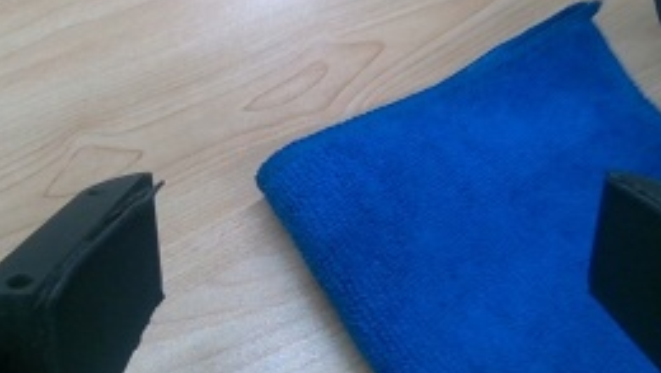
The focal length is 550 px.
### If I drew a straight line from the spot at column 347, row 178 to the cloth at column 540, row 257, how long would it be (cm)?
6.4 cm

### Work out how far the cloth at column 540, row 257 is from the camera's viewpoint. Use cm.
17.0 cm

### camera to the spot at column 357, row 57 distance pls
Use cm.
20.8 cm

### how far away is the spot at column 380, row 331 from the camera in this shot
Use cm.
14.6 cm

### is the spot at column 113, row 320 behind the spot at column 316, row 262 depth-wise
no

